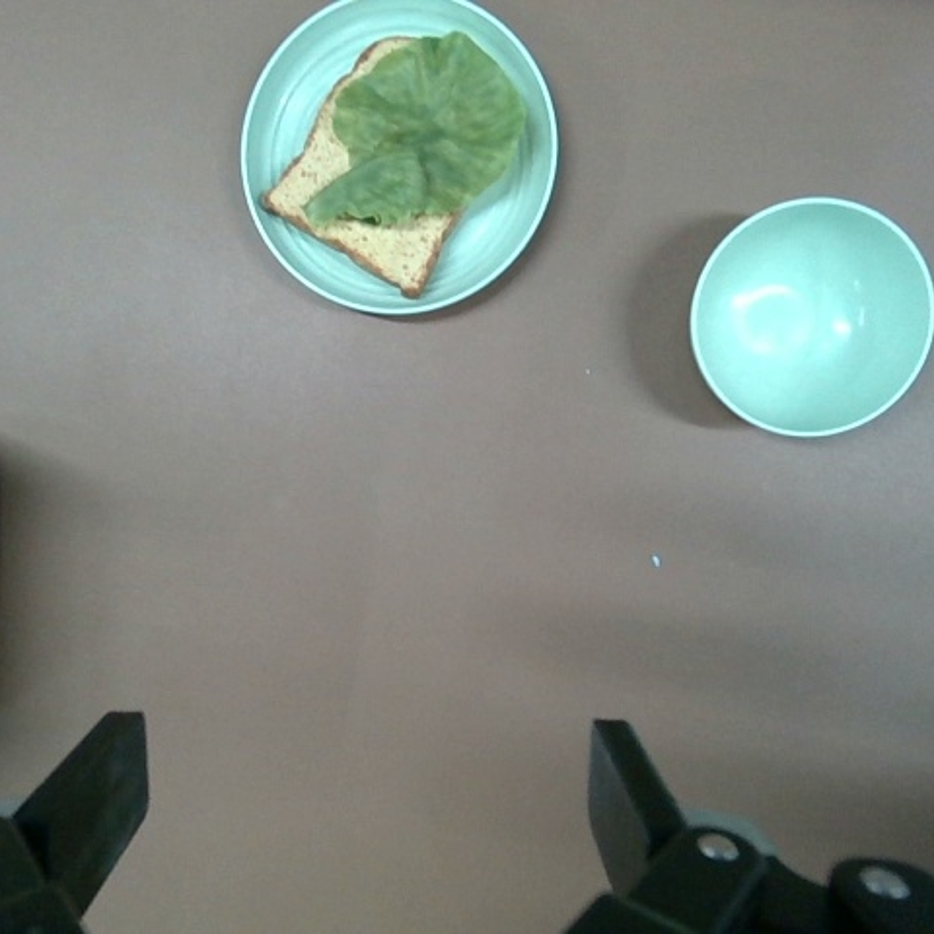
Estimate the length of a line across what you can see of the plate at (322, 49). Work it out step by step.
Actual size ≈ 19.9 cm
Edges: (242, 157), (557, 157)
Size in the image = 557 − 242 = 315 px
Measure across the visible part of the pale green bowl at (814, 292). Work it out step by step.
Actual size ≈ 13.5 cm
Edges: (813, 199), (813, 434)
Size in the image = 434 − 199 = 235 px
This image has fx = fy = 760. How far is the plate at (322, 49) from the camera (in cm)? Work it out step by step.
Distance from the camera = focal length × actual size ÷ size in the image = 760 × 19.9 ÷ 315 = 48.0 cm
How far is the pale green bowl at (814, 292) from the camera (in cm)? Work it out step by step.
Distance from the camera = focal length × actual size ÷ size in the image = 760 × 13.5 ÷ 235 = 43.7 cm
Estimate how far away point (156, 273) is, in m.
0.514
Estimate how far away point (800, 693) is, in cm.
50.3
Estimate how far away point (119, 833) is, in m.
0.139
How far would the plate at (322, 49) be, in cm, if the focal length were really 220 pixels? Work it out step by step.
Distance from the camera = focal length × actual size ÷ size in the image = 220 × 19.9 ÷ 315 = 13.9 cm
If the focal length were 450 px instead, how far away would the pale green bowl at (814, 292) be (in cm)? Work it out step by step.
Distance from the camera = focal length × actual size ÷ size in the image = 450 × 13.5 ÷ 235 = 25.9 cm
